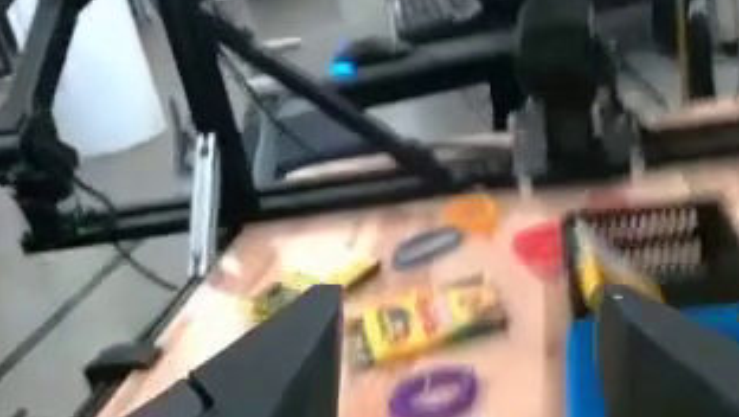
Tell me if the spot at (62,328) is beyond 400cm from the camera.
No

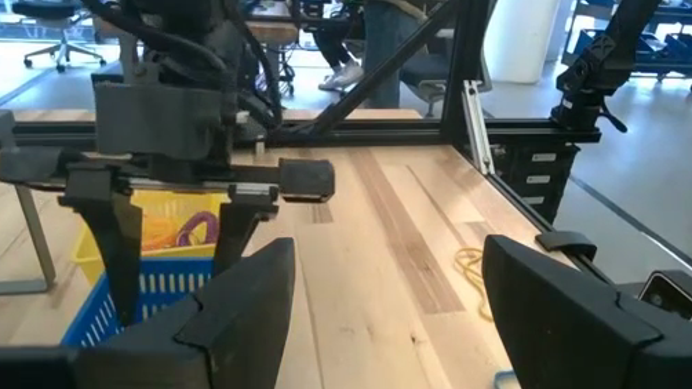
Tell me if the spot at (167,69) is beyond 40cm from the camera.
No

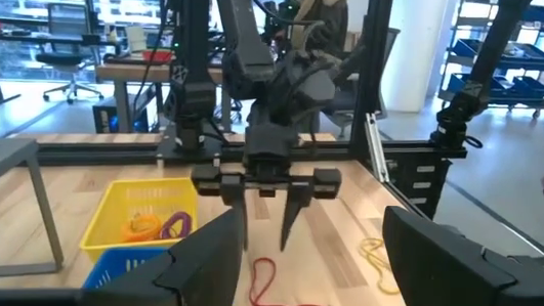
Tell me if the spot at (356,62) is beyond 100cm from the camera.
No

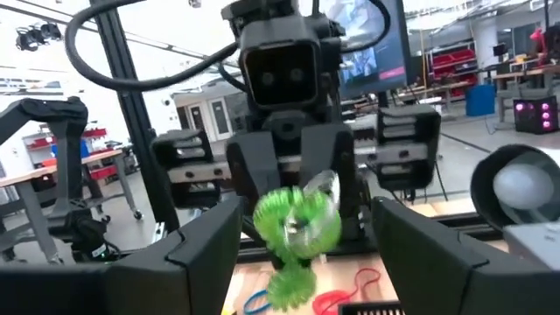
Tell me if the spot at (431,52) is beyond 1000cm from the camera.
No

